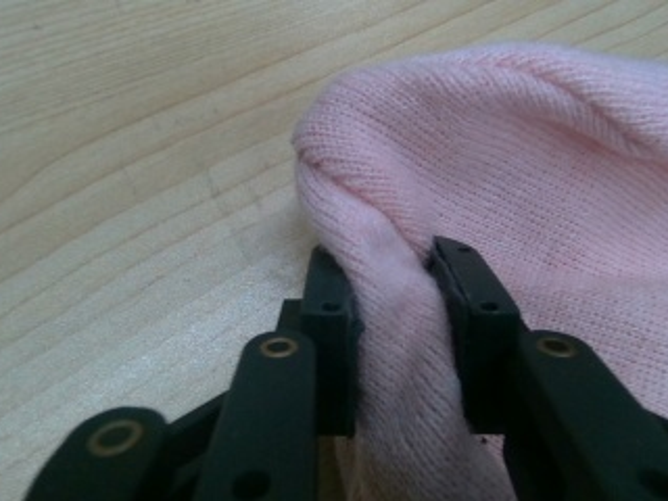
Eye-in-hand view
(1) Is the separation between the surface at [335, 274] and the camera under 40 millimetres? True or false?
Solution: False
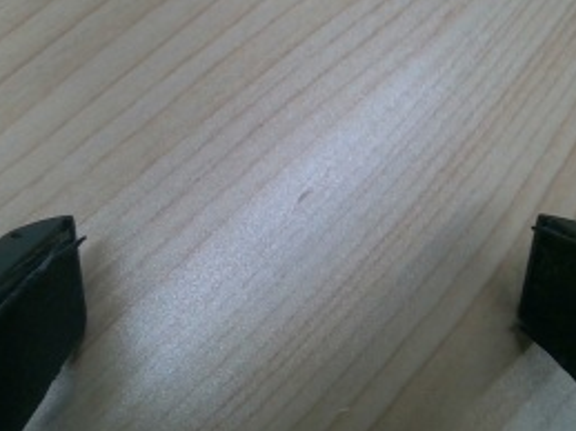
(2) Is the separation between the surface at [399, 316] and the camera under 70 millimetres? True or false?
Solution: False
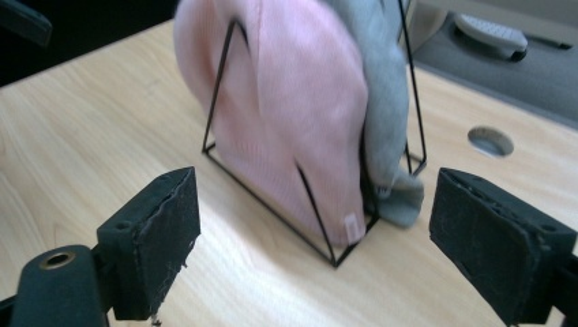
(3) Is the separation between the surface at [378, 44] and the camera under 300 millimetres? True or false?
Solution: True
